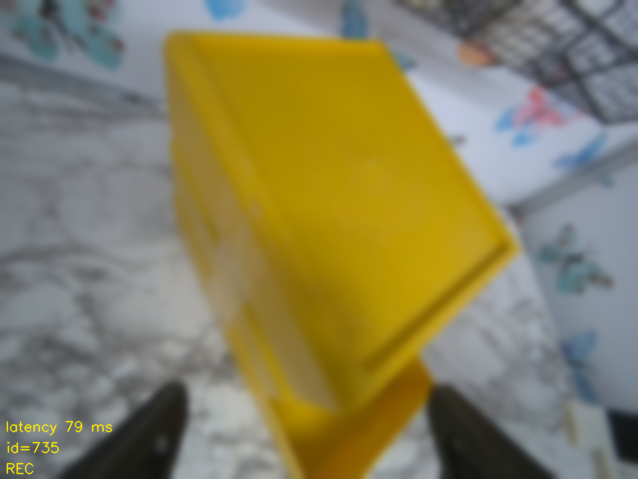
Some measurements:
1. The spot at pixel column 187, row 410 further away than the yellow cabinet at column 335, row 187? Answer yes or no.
No
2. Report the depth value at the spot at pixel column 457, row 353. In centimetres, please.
Around 43.6 centimeters
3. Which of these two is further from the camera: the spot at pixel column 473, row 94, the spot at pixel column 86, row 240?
The spot at pixel column 473, row 94
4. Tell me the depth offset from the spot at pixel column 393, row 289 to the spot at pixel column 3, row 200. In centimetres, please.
Around 11.8 centimeters
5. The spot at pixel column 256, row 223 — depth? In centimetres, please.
Around 12.5 centimeters
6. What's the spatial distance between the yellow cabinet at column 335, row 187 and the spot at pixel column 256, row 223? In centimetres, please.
Around 5.1 centimeters
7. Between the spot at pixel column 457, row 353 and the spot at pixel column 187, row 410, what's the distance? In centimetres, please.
Around 44.7 centimeters
